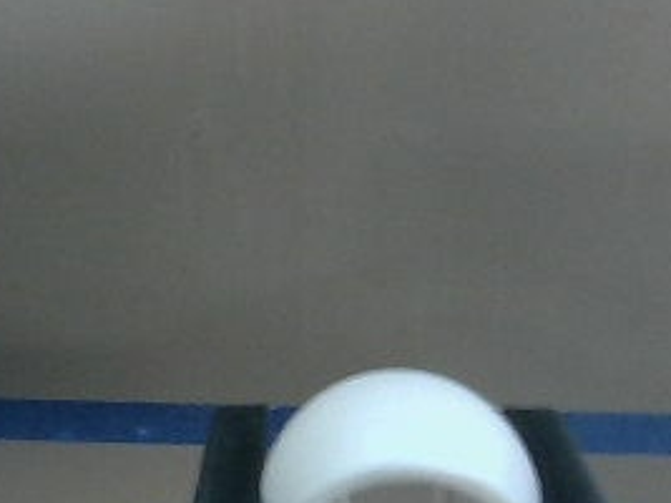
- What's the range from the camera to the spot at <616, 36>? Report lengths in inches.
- 9.1 inches, roughly.
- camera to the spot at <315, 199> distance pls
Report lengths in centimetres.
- It's about 24.1 centimetres away.
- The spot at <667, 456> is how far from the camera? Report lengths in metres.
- It's roughly 0.253 metres from the lens.
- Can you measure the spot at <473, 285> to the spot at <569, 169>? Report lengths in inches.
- About 1.2 inches apart.
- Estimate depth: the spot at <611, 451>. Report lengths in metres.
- The depth is 0.253 metres.
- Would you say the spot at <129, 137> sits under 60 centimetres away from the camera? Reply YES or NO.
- YES
